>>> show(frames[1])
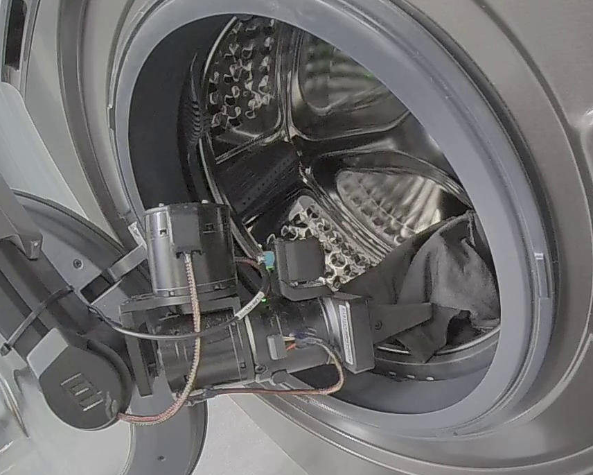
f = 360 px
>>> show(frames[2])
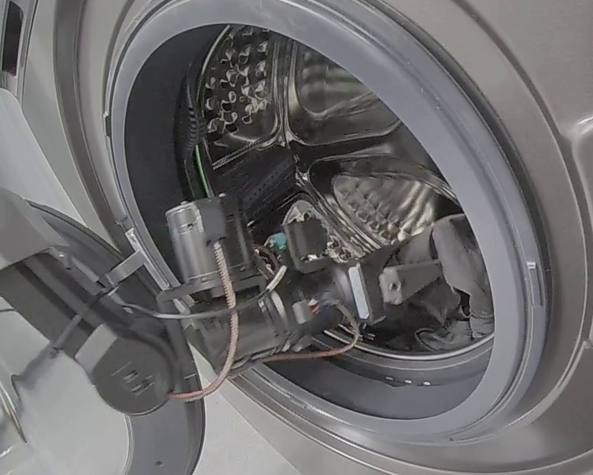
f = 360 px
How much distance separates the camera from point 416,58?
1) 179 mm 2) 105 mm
2)

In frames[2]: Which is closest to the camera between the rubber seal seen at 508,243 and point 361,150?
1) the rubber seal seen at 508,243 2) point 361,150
1)

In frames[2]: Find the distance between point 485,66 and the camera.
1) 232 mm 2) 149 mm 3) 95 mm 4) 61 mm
3)

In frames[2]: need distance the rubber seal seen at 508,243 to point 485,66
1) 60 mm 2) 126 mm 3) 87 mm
1)

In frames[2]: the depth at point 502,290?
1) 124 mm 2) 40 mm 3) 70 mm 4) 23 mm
1)

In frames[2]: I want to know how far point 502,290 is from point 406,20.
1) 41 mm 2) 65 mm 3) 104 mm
3)

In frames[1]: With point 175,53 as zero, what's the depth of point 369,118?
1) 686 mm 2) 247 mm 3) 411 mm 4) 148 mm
2)

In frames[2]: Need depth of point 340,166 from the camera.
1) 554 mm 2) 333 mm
1)

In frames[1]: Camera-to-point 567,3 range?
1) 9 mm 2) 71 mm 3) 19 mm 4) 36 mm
2)

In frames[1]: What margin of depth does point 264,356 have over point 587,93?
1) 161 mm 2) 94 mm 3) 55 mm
1)

